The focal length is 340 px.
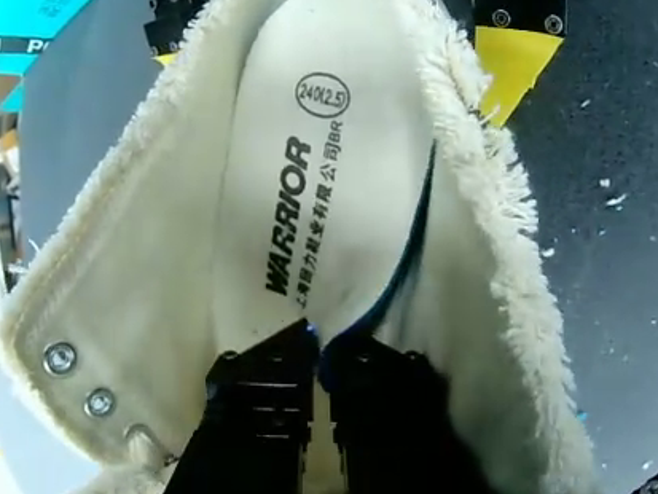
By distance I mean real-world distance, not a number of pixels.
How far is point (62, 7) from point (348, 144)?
29.6 cm

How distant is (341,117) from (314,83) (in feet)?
0.037

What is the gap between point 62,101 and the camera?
21.3 cm

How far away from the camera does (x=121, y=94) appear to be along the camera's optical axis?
0.165 meters

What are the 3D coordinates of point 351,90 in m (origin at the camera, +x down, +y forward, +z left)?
(-0.039, 0.078, -0.006)

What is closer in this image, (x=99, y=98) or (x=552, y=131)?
(x=552, y=131)

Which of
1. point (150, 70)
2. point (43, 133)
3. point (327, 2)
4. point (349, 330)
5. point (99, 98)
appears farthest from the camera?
point (43, 133)

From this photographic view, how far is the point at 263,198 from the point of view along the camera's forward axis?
0.296ft

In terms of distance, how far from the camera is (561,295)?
90mm

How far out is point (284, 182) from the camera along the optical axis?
0.089m

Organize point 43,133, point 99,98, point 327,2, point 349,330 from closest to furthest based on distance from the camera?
1. point 327,2
2. point 349,330
3. point 99,98
4. point 43,133

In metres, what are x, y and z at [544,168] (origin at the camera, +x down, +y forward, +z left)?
(-0.022, 0.086, -0.066)

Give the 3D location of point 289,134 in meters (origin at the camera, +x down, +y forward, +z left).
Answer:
(-0.029, 0.085, 0.010)

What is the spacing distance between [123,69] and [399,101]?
0.613 ft

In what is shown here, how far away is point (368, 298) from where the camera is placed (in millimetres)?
94

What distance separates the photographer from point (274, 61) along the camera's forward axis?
78mm

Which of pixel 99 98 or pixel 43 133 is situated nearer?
pixel 99 98

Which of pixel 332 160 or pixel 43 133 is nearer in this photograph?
pixel 332 160

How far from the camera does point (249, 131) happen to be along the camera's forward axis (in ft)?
0.278

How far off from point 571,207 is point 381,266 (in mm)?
63

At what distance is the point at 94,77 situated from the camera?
18.0cm

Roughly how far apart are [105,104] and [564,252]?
10.25 inches

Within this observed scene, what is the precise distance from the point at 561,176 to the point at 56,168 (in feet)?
1.184
